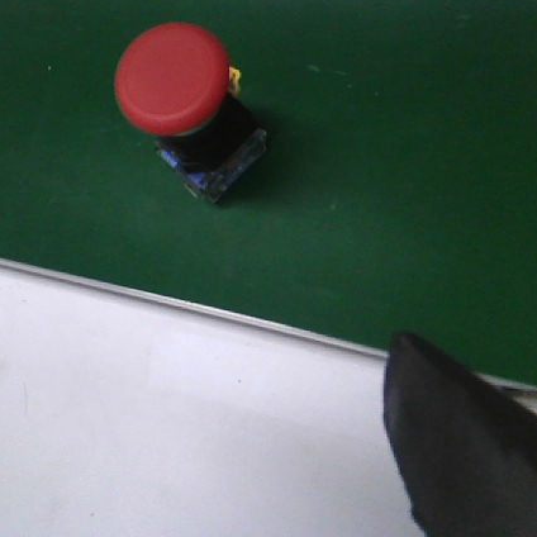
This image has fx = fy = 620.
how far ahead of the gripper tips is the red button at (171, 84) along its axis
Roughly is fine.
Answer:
0.08 m.
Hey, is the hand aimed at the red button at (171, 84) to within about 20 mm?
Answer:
No.
